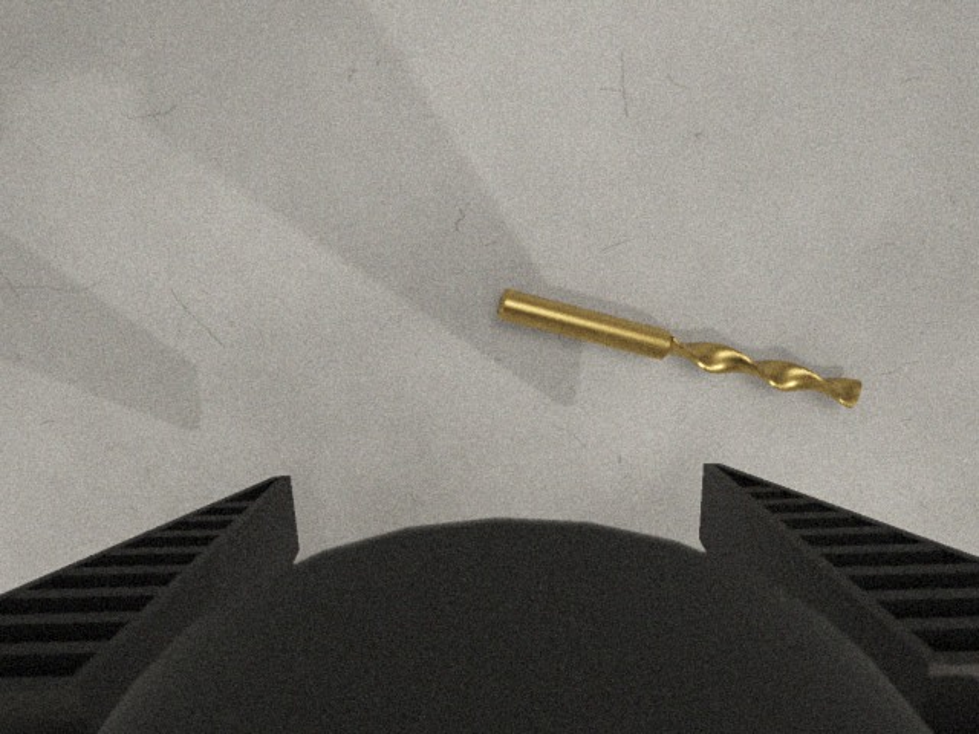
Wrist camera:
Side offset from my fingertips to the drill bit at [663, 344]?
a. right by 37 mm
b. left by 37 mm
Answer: a. right by 37 mm
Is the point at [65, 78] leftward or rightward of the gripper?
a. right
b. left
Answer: b. left
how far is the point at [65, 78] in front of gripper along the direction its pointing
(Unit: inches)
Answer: 0.5 in
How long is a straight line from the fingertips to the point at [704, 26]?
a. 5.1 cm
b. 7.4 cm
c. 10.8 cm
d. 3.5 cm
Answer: c. 10.8 cm
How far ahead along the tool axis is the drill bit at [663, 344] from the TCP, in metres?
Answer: 0.014 m
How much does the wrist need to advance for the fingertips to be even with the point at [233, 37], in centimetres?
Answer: 1.2 cm
